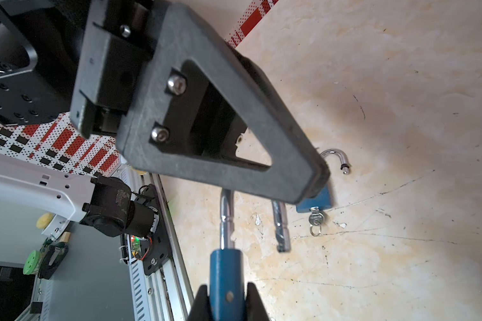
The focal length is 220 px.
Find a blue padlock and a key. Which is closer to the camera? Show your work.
Blue padlock: at (225, 308), depth ~ 7.4 cm
Key: at (316, 218), depth ~ 28.3 cm
Comparison: 7.4 < 28.3
Answer: blue padlock
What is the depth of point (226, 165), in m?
0.085
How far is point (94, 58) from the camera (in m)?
0.086
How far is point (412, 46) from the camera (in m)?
0.307
